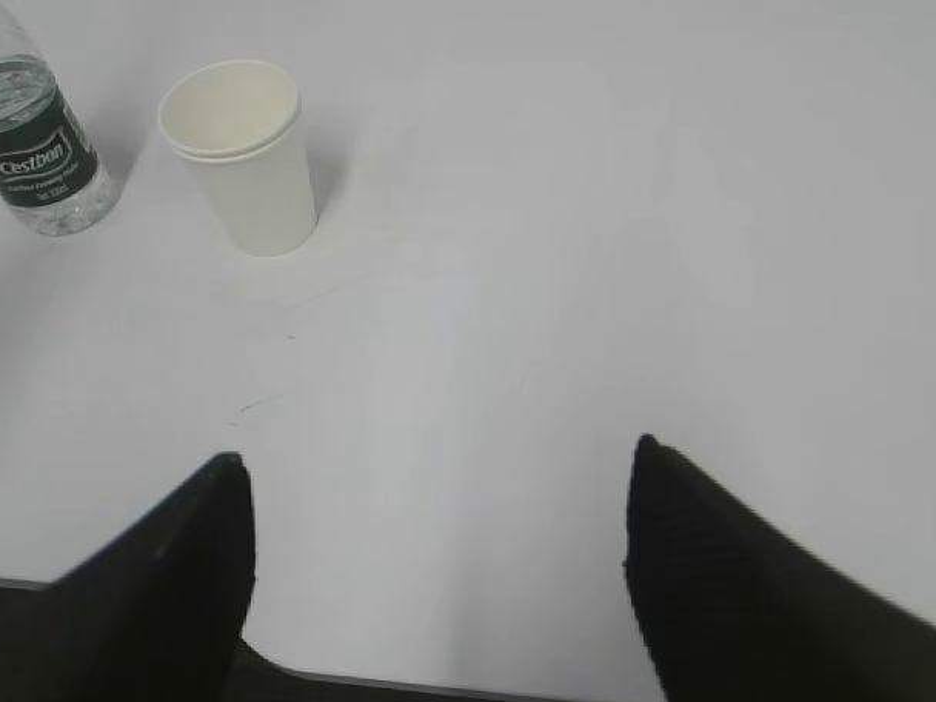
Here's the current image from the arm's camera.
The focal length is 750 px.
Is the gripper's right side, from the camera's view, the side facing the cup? No
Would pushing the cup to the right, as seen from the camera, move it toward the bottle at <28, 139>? No
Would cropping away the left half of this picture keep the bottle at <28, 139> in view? No
